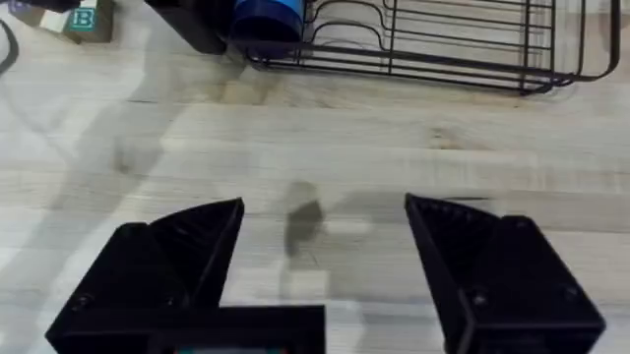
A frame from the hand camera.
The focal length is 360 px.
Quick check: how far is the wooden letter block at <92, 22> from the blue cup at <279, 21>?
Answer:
The distance from the wooden letter block at <92, 22> to the blue cup at <279, 21> is 24.3 cm.
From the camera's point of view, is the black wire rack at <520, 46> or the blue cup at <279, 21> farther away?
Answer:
Between the blue cup at <279, 21> and the black wire rack at <520, 46>, the object deeper in the scene is the black wire rack.
